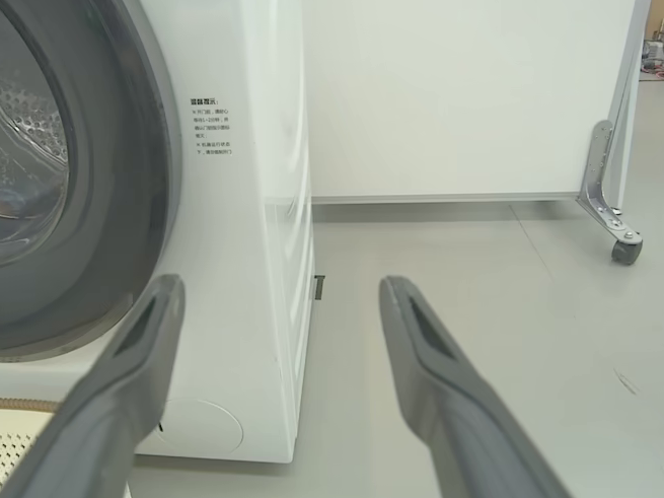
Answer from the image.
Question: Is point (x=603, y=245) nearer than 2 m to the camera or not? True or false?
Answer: True.

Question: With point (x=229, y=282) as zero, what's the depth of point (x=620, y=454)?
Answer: Approximately 0.149 m.

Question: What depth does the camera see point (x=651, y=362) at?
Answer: Approximately 0.716 m.

